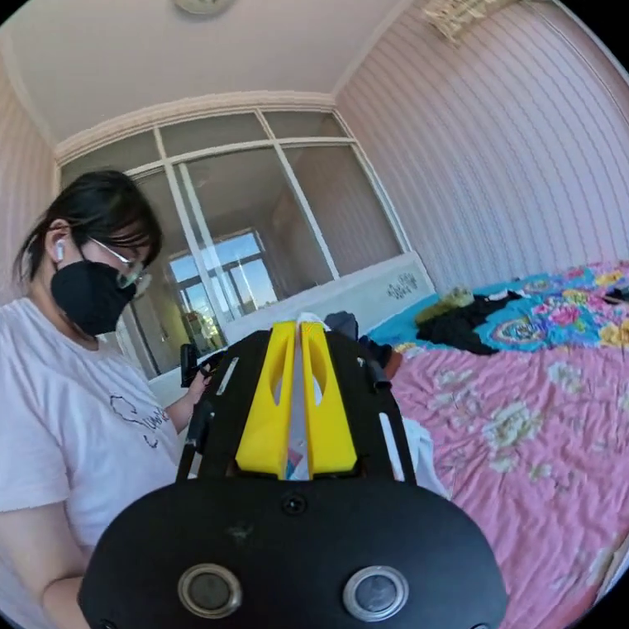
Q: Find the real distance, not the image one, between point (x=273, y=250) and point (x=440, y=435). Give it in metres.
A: 1.458 m.
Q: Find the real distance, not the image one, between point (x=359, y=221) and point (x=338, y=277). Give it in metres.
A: 0.641 m.
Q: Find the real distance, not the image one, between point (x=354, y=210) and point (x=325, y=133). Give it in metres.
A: 0.814 m.
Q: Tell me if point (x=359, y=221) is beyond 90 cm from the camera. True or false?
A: True.
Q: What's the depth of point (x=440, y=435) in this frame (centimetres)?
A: 48.8 cm.
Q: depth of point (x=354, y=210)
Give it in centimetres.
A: 189.4 cm.
